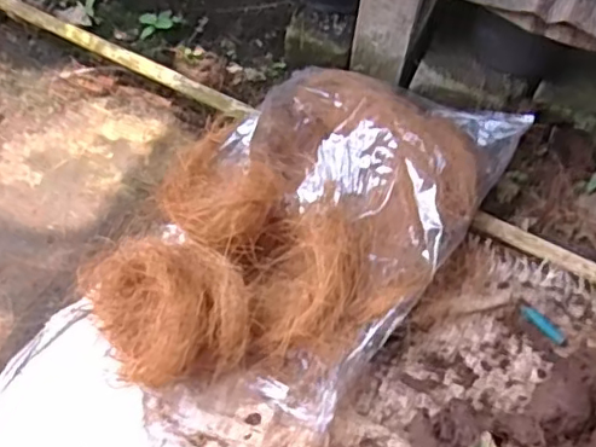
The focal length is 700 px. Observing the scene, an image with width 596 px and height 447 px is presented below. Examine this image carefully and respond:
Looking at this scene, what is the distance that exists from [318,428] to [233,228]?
212 millimetres

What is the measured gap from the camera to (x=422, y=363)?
30.62 inches

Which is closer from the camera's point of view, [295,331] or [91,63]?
[295,331]

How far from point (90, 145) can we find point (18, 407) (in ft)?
1.165

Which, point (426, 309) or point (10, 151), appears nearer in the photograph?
point (426, 309)

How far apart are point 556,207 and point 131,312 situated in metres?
0.543

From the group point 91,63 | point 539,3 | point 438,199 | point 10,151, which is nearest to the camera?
point 539,3

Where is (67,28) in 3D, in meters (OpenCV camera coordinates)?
(-0.329, -0.277, 0.967)

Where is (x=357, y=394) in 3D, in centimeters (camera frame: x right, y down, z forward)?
(6.0, 17.5, 74.9)

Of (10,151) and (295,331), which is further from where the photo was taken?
(10,151)

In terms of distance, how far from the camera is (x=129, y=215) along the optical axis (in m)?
0.844

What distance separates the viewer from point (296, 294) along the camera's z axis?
2.341ft

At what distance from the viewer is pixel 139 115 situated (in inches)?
37.81

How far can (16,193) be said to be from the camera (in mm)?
872

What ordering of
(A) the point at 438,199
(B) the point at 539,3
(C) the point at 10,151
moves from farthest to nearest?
1. (C) the point at 10,151
2. (A) the point at 438,199
3. (B) the point at 539,3

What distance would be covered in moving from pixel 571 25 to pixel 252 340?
439mm

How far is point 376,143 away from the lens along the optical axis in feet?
2.702

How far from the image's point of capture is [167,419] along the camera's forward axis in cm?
71.9

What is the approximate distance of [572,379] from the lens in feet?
2.431

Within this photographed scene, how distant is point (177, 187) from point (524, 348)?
16.37 inches

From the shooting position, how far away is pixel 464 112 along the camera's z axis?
3.082ft

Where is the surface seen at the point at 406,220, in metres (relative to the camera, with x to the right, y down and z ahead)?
(0.119, -0.004, 0.783)

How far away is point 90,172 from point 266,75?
30.1cm
